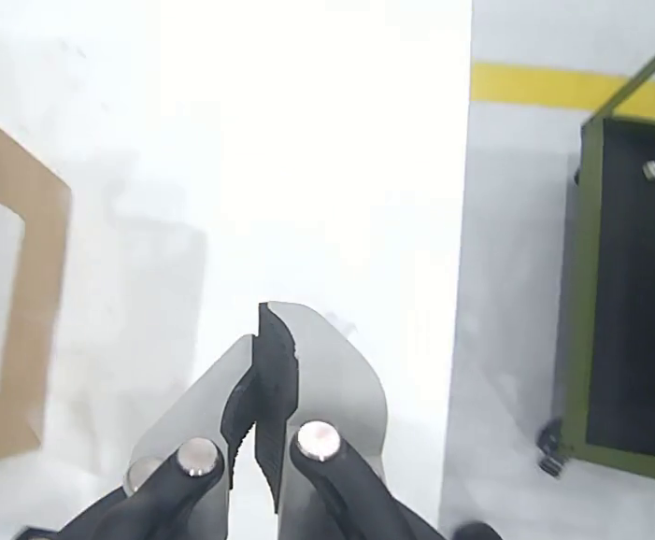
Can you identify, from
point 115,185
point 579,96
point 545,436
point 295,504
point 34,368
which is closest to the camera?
point 295,504

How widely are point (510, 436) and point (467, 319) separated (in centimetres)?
27.0

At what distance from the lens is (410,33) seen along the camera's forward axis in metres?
0.434

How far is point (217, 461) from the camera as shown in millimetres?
77

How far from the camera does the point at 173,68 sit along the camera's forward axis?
419mm

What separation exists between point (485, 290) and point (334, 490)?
40.62 inches

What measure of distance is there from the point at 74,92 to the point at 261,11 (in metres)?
0.188

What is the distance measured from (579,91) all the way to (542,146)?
0.142 m

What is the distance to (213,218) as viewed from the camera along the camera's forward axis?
1.276 ft

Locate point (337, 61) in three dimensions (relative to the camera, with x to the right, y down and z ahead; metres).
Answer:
(0.006, -0.183, 0.425)

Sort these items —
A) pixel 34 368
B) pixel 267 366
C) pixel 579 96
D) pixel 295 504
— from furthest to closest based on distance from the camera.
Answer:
1. pixel 579 96
2. pixel 34 368
3. pixel 267 366
4. pixel 295 504

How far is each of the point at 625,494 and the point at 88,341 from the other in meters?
1.143

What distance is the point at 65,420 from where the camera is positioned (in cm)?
34.1

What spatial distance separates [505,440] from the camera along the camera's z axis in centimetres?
97.7

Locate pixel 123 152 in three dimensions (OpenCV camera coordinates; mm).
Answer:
(-185, -106, 398)

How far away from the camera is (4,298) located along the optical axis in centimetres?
29.3

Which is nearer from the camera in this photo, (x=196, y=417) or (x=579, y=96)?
(x=196, y=417)

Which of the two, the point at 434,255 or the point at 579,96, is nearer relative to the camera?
the point at 434,255

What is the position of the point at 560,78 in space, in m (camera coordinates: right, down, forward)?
(0.527, -0.437, 1.144)

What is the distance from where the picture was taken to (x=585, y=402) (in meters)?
0.845

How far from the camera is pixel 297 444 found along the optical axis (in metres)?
0.082

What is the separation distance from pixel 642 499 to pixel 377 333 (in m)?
0.995
